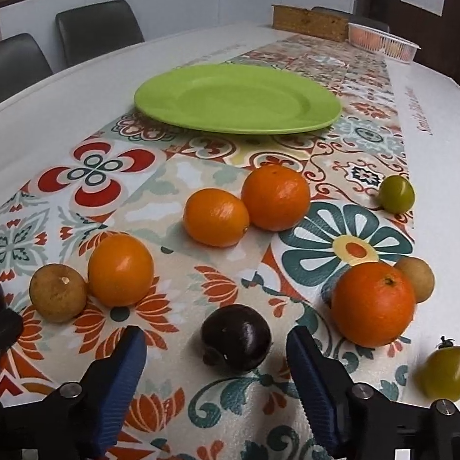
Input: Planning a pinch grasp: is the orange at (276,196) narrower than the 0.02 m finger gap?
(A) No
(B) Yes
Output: A
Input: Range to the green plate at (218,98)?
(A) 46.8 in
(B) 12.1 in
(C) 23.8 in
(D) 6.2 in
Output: B
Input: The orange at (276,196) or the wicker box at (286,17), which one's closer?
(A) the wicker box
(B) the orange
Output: B
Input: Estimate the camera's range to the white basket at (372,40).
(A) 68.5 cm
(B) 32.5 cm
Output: A
